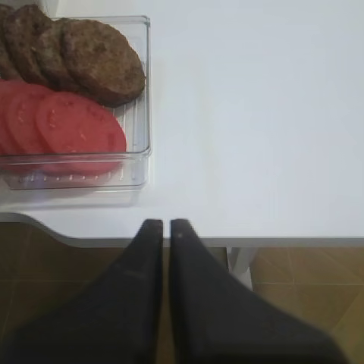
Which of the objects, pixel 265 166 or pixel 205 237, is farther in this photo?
pixel 265 166

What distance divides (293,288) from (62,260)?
68.8cm

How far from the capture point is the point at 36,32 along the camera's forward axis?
341 mm

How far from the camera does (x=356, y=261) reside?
1167 mm

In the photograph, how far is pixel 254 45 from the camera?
1.453ft

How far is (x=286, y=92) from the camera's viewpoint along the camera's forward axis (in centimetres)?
39.8

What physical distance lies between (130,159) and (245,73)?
0.191 metres

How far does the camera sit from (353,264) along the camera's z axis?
116.0 cm

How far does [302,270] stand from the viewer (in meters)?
1.141

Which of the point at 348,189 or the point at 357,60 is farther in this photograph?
the point at 357,60

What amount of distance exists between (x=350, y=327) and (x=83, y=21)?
1055 millimetres

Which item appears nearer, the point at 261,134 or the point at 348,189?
the point at 348,189

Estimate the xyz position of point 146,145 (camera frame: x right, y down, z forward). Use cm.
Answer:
(-3.4, -3.5, 34.9)

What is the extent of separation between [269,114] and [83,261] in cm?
88.8

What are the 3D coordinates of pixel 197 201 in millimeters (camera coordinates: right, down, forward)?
(14, 17, 317)

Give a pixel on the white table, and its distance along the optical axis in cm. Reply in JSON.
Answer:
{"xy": [272, 106], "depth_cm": 38.5}

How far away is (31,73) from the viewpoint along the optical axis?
32.3 centimetres

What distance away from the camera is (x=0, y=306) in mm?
1035
